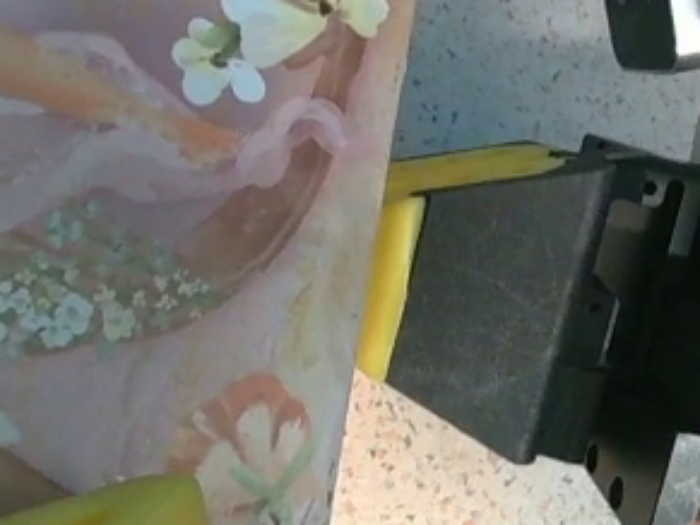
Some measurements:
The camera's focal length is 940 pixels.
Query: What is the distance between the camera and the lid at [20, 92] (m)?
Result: 0.092 m
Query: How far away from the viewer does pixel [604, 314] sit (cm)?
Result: 18.0 cm
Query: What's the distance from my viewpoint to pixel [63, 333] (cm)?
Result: 9.3 cm
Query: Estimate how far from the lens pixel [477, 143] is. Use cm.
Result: 27.3 cm
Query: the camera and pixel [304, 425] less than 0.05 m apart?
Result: no
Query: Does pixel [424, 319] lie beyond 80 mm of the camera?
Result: yes
